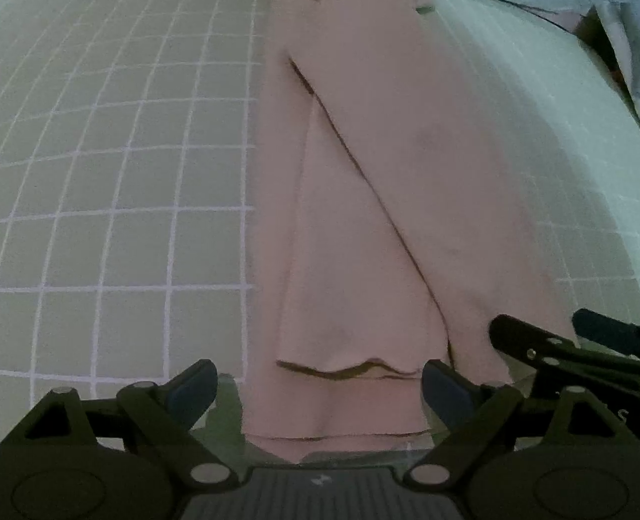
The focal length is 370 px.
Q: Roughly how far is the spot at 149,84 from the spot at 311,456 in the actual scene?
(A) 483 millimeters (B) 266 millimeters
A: B
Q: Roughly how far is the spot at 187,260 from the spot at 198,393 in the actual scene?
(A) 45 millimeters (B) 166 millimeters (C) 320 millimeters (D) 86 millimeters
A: D
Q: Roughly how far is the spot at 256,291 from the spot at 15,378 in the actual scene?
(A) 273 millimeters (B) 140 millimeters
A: B
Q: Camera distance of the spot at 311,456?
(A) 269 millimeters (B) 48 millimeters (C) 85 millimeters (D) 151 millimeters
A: D
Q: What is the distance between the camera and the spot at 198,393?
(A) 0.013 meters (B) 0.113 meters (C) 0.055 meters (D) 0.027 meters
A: B
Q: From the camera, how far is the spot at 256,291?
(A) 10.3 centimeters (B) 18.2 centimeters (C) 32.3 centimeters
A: B
